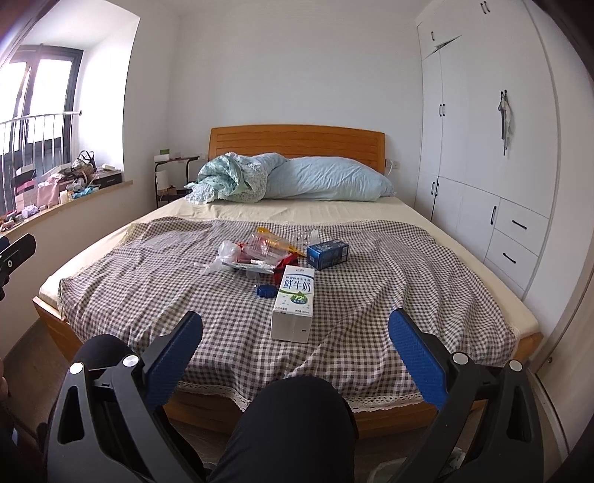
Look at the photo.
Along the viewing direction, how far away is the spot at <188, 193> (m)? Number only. 1.99
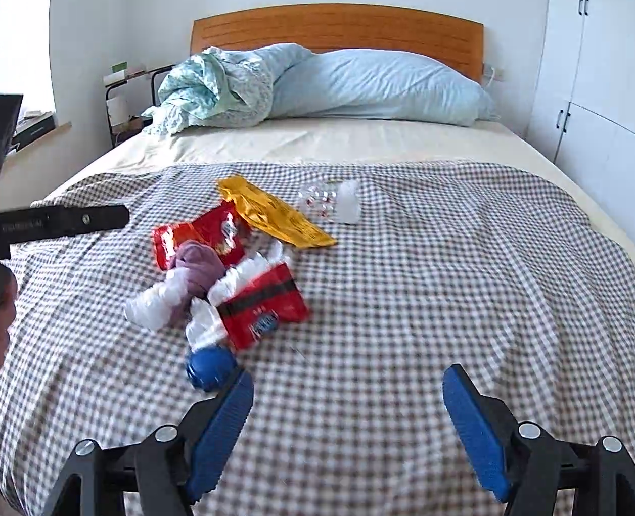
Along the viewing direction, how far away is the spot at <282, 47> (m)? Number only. 1.06
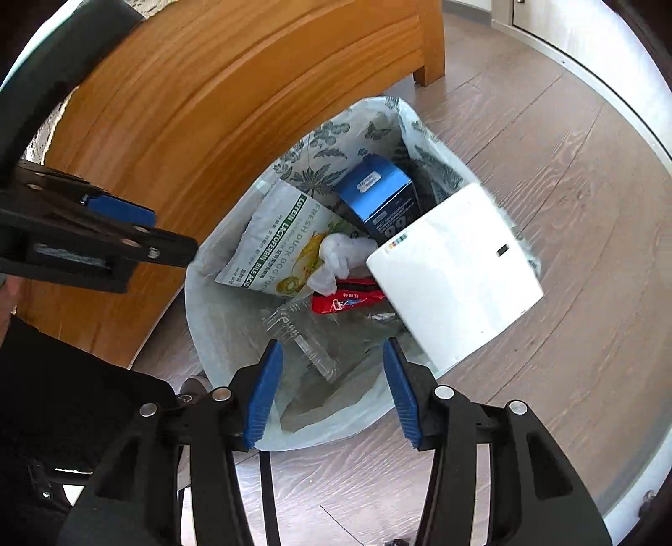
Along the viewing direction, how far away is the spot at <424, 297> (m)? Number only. 0.12
